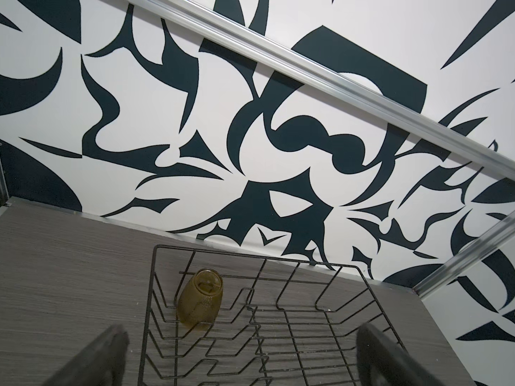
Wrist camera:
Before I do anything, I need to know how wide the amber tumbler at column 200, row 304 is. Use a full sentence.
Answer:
To fit around the amber tumbler at column 200, row 304, the fingers should spread 6.9 cm.
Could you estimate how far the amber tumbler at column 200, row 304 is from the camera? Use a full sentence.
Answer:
Seen from the camera, the amber tumbler at column 200, row 304 lies at a depth of 37.7 cm.
